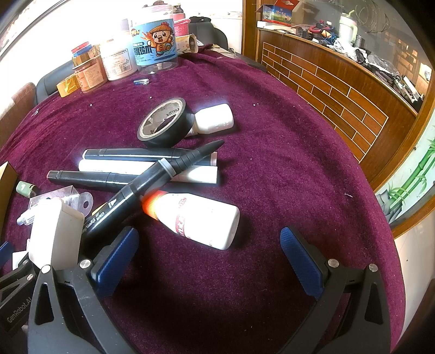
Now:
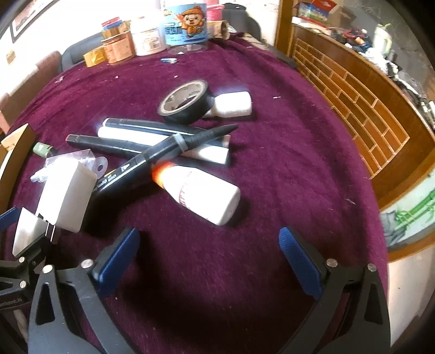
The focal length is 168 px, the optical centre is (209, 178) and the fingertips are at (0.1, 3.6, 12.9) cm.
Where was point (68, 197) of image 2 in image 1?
[57, 242]
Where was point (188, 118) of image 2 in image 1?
[171, 139]
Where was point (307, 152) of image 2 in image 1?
[296, 155]
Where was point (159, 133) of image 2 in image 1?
[143, 160]
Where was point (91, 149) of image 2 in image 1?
[74, 185]
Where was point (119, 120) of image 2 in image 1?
[99, 151]
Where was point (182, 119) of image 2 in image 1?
[164, 142]
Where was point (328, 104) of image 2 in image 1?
[305, 103]
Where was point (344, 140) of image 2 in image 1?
[330, 135]
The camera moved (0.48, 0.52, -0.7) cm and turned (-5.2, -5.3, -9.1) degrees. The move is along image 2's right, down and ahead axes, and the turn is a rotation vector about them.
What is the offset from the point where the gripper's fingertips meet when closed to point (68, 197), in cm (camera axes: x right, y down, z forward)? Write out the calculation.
Match in image 1: (57, 242)
Lens distortion: too large to triangulate
Depth by eye: about 7.8 cm
Right of the camera: about -9.0 cm
Down from the camera: about 1.2 cm
From the fingertips = (right, down, depth) - fingertips = (-9.0, 1.2, 7.8) - (0.1, 3.6, 12.9) = (-9.1, -2.4, -5.1) cm
Would closing now pinch that exact spot? no
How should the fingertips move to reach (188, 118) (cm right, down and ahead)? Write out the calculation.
Match in image 1: (171, 139)
Lens distortion: small
With the camera's turn undone = (171, 139) rotated by (5.2, 5.3, 9.1) degrees = (194, 119)
Shift in x = 194 - 188 = 6 px, too small to triangulate
Depth by eye: about 14.3 cm
Right of the camera: about -1.8 cm
Down from the camera: about -5.4 cm
From the fingertips = (right, down, depth) - fingertips = (-1.8, -5.4, 14.3) - (0.1, 3.6, 12.9) = (-1.9, -9.0, 1.4) cm
Would closing now pinch that exact spot? no
